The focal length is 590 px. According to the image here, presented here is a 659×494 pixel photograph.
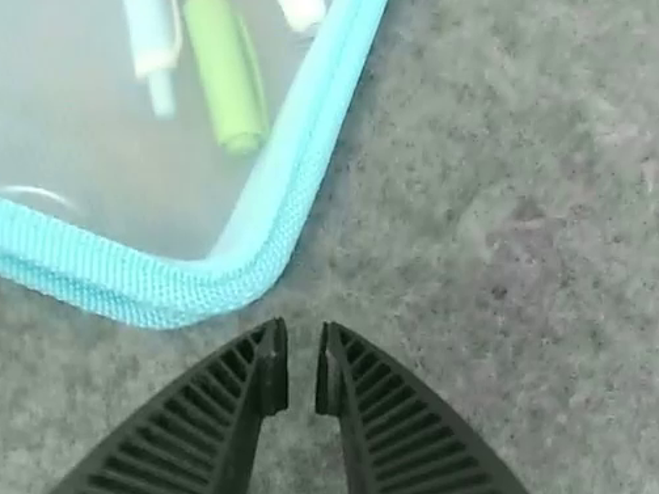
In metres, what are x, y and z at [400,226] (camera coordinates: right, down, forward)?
(0.019, -0.006, 0.161)

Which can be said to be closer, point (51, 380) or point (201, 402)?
point (201, 402)

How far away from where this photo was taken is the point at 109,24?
0.160 metres

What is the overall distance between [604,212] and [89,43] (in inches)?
5.97

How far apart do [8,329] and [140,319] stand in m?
0.030

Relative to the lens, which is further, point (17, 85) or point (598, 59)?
point (598, 59)

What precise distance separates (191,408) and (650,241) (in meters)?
0.142

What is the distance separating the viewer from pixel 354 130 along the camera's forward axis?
0.541 ft

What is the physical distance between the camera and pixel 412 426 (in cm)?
9.8

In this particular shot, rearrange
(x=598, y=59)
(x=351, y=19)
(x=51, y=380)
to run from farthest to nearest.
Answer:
(x=598, y=59) → (x=351, y=19) → (x=51, y=380)

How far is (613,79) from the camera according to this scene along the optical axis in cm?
18.4

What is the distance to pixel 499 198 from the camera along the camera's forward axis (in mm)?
168

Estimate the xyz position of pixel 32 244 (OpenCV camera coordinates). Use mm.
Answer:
(-60, -1, 120)

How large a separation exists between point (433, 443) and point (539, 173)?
0.344ft

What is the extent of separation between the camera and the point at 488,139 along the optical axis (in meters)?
0.172

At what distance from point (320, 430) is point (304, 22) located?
4.37 inches

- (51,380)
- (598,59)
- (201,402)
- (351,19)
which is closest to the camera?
(201,402)

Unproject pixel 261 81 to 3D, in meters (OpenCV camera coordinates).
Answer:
(-0.019, -0.046, 0.164)

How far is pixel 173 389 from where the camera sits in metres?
0.104

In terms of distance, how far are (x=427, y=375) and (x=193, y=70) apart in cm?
10.4

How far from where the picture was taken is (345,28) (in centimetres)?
15.9

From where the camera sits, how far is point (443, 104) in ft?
0.563

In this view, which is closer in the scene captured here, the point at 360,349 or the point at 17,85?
the point at 360,349
